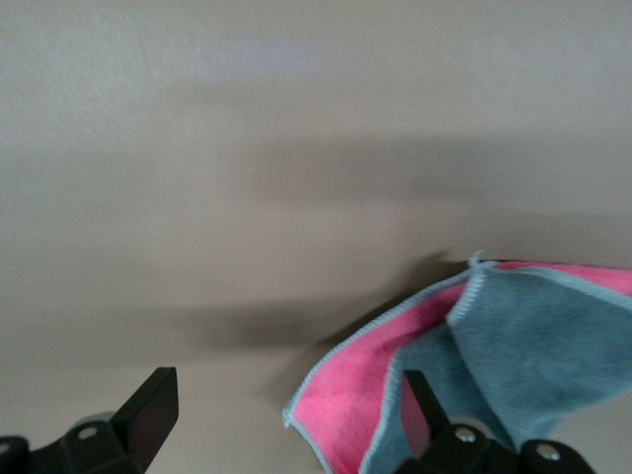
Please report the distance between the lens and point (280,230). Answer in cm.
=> 20.3 cm
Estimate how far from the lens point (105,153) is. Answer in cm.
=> 18.6 cm
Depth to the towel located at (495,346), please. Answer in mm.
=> 199 mm
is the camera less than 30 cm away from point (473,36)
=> yes
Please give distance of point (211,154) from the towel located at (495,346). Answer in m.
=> 0.176 m
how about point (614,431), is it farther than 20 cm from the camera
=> yes
